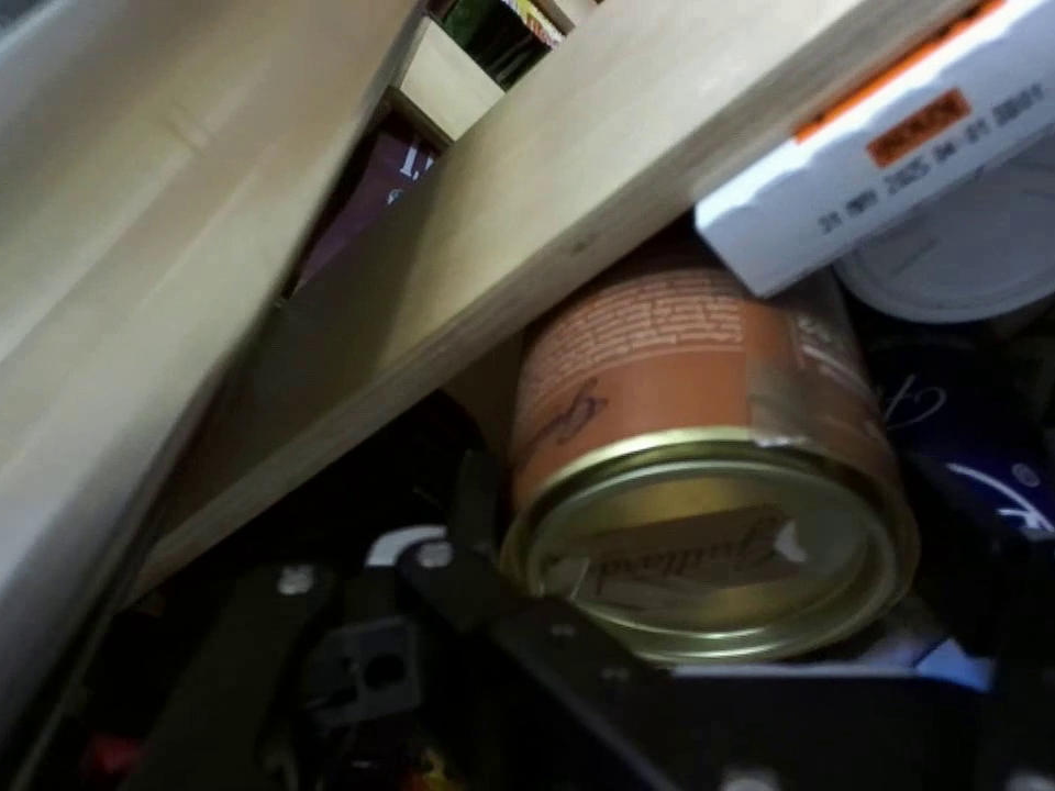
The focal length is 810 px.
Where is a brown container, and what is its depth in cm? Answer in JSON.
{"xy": [645, 363], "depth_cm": 14.0}
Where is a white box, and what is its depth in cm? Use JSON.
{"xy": [941, 131], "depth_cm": 12.5}
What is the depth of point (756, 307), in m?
0.146
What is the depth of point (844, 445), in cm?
13.1
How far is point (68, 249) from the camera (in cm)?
11.5
